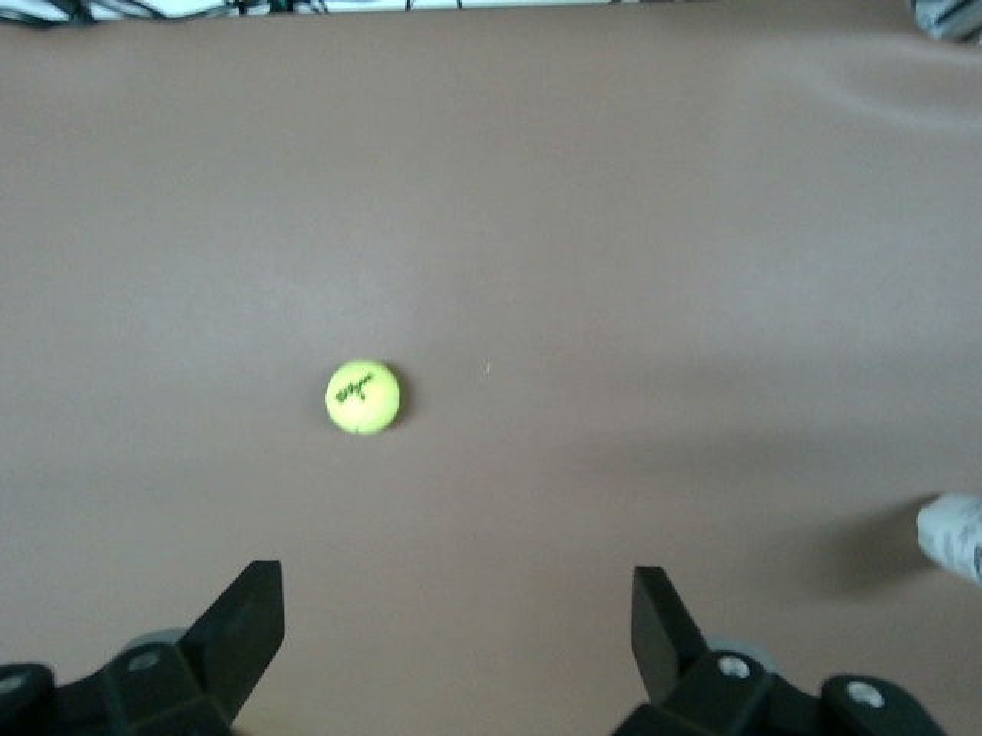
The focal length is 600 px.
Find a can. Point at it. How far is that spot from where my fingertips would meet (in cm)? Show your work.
Where the fingertips would meet: pixel (458, 599), depth ≈ 16.4 cm
Can: pixel (955, 534), depth ≈ 54.5 cm
Forward = object depth - fingertip depth = 54.5 - 16.4 = 38.1 cm
Right of the fingertips ≈ 43.5 cm
Down from the fingertips ≈ 8.6 cm
Total distance = √(forward² + right² + down²) = √(38.1² + 43.5² + 8.6²) = 58.5 cm
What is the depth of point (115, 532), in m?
0.618
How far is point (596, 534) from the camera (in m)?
0.606
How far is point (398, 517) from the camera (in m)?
0.610
